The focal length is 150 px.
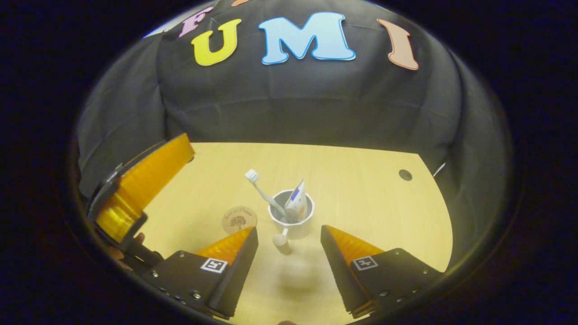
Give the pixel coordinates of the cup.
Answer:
[291, 214]

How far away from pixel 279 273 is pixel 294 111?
23.64 inches

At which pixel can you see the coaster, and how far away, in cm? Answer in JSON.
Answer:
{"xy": [239, 219], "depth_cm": 31.4}

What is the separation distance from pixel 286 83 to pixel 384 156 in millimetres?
497

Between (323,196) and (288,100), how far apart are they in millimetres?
430

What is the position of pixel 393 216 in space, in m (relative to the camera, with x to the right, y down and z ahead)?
(0.260, 0.143, 0.273)

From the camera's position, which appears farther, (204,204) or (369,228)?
(204,204)

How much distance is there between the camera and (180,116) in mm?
663

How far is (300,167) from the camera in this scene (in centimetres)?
46.1

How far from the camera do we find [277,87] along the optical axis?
0.498m

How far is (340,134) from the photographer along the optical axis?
56.5cm

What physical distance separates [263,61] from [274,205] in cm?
59.1

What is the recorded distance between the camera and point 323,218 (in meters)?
0.309

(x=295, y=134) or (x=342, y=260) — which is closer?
(x=342, y=260)

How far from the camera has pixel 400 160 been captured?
43.7 cm

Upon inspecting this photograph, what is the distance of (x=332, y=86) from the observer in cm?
43.7

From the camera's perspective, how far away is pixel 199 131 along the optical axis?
72.4 cm

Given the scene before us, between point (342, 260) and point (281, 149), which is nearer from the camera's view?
point (342, 260)

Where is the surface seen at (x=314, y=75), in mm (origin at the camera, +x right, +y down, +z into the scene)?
(89, -378, 428)
